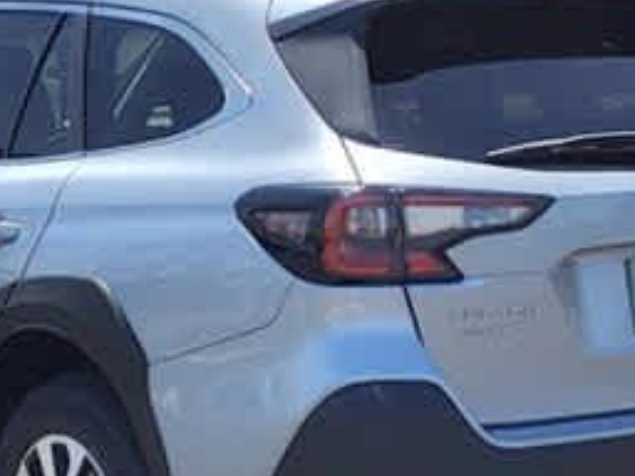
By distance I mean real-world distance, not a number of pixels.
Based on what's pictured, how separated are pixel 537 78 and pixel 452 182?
478 millimetres

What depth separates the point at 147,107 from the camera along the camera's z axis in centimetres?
538

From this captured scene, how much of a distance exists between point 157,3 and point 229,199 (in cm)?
76

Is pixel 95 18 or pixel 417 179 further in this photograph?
pixel 95 18

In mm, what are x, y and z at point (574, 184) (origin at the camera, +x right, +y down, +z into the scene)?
(564, -117, 4832)

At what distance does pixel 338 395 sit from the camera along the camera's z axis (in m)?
4.65

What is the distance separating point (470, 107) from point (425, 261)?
17.1 inches

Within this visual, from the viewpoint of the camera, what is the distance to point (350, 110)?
489 centimetres

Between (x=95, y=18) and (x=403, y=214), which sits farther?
(x=95, y=18)

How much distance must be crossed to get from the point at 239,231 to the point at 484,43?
74 centimetres

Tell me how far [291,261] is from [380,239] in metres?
0.21

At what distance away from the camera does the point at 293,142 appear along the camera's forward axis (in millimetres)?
4873

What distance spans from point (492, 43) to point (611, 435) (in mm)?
953

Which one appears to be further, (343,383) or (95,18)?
(95,18)

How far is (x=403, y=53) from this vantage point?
5.01 metres

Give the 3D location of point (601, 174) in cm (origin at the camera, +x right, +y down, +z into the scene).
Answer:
(63, -14, 489)

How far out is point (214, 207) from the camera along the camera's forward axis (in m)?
4.95

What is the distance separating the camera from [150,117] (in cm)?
535

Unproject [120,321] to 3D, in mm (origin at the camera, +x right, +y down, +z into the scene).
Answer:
(-461, 194, 5097)

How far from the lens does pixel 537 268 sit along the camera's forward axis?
4.76m

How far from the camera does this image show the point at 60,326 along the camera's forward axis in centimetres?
525
